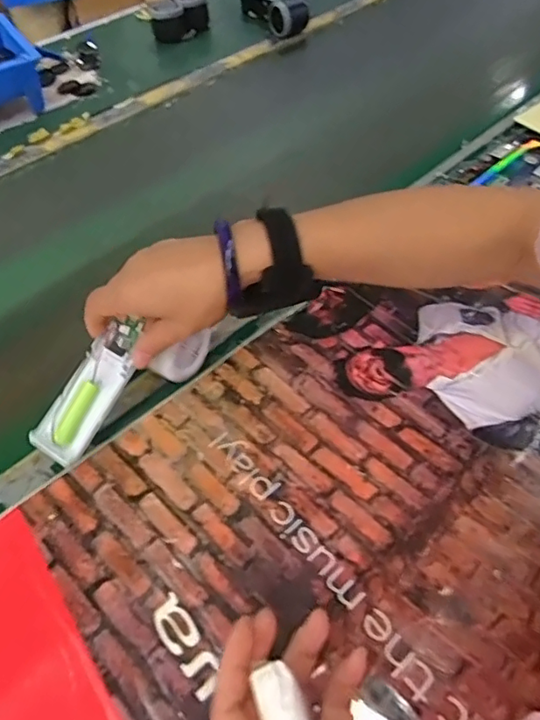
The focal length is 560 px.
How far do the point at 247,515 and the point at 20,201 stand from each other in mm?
519

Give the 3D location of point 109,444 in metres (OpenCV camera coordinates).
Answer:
(-0.133, 0.064, 0.476)

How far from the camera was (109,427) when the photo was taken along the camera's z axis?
0.50 metres

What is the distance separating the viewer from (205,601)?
0.42m

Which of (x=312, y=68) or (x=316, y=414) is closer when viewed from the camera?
(x=316, y=414)

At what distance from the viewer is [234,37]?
36.44 inches

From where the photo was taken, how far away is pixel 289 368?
51.6 cm

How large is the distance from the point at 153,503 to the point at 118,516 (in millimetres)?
27

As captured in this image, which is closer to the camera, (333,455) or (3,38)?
(333,455)

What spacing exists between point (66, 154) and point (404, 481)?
60.8 cm

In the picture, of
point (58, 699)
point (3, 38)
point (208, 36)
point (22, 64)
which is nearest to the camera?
point (58, 699)

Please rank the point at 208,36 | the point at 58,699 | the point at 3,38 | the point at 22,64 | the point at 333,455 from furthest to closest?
1. the point at 208,36
2. the point at 3,38
3. the point at 22,64
4. the point at 333,455
5. the point at 58,699

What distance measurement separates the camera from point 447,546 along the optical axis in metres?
0.44

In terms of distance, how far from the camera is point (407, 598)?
0.42 metres

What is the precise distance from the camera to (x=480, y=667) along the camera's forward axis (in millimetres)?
401

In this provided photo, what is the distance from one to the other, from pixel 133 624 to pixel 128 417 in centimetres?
15.5

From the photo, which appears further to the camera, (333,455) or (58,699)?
(333,455)

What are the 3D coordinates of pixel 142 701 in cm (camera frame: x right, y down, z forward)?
(-8.0, 19.8, 38.8)

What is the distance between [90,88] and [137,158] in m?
0.16

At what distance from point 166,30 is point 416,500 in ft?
2.83

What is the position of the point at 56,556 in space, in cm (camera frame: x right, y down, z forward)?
(-15.3, 13.3, 42.7)

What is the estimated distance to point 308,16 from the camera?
905mm

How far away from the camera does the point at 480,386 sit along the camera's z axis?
506mm
